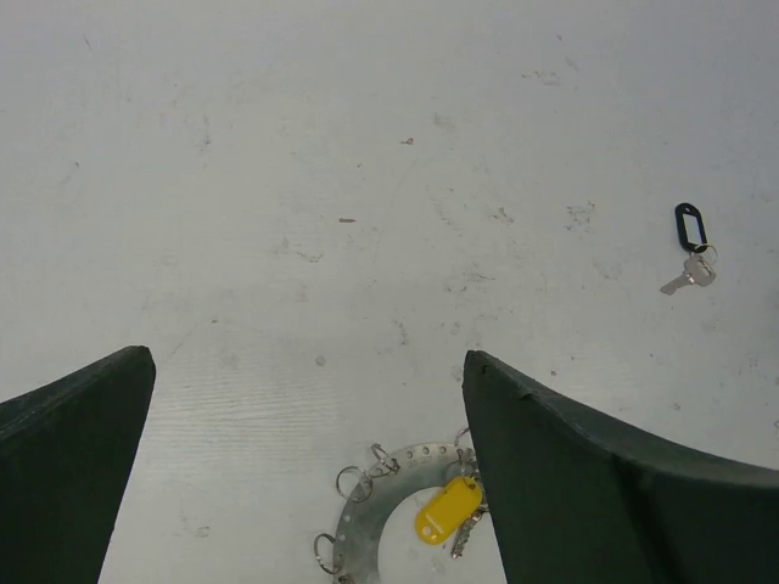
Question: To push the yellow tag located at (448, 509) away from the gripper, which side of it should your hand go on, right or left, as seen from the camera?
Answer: left

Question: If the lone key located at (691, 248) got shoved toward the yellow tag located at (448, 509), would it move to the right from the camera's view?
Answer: no

